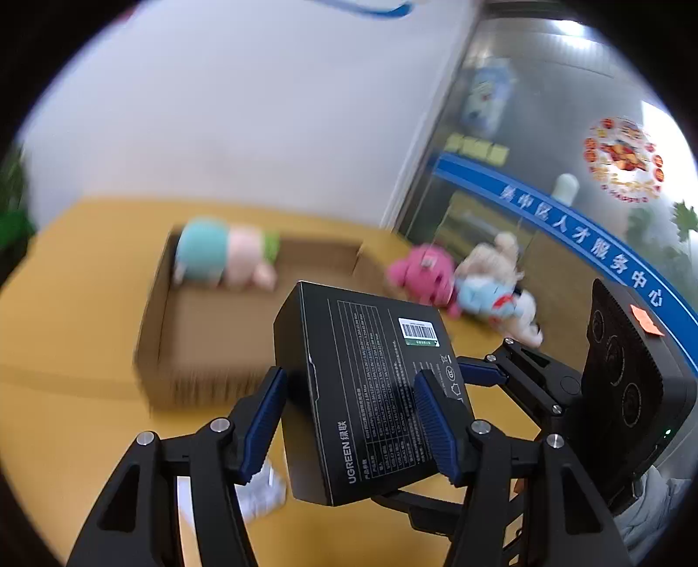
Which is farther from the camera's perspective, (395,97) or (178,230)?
(395,97)

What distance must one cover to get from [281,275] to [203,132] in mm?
620

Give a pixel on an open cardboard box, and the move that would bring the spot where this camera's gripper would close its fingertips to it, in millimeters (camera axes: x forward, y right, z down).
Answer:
[244, 323], offset (269, -166, 1)

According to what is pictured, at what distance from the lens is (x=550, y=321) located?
0.648 meters

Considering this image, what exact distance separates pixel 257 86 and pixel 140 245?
0.629 m

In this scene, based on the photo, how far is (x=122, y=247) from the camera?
0.439 metres

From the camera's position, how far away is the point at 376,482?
0.083 m

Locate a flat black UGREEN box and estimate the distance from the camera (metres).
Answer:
(364,393), 0.101 metres

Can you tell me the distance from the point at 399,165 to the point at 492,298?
72.6 centimetres

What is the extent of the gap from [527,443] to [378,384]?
63 millimetres

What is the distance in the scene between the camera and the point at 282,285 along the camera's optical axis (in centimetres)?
52.1

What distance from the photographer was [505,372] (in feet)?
0.468

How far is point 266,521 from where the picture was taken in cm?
18.3

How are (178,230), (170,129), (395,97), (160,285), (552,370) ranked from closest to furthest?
(552,370), (160,285), (178,230), (170,129), (395,97)

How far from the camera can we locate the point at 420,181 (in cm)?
107.8

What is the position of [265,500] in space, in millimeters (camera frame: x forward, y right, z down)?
(192, -80, 189)

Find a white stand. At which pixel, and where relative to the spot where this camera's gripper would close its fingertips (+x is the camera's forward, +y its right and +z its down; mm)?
[262,493], offset (64, -82, 146)

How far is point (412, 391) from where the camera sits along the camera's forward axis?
0.369 ft

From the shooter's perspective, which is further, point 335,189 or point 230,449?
point 335,189

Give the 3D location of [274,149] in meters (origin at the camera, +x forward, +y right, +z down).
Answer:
(0.802, -0.265, -0.529)
